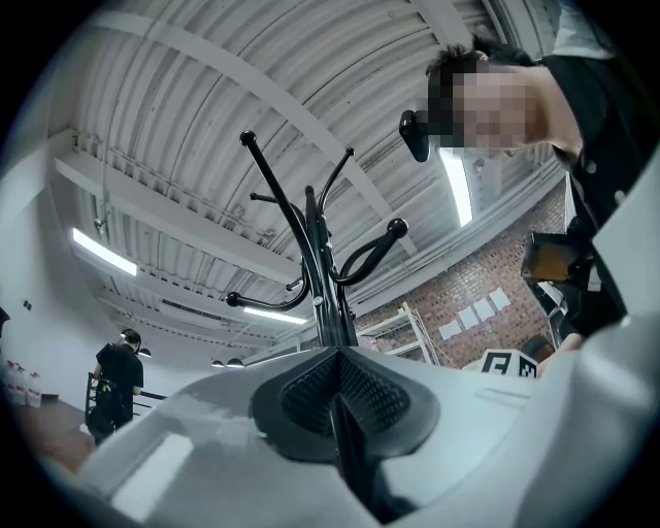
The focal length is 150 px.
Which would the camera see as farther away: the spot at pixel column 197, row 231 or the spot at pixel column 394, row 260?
It's the spot at pixel column 394, row 260.
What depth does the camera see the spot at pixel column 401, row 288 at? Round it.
Looks like 2.8m.
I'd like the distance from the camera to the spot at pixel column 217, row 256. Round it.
Roughly 1.7m from the viewpoint.
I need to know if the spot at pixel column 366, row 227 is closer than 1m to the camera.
nope
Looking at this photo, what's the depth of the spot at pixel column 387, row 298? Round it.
That's 2.9m.
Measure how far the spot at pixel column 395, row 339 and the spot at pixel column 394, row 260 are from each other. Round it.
About 1.5m.
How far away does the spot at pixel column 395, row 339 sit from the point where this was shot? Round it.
About 2.5m.
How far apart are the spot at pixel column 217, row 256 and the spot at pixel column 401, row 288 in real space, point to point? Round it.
Around 3.0m, point to point.
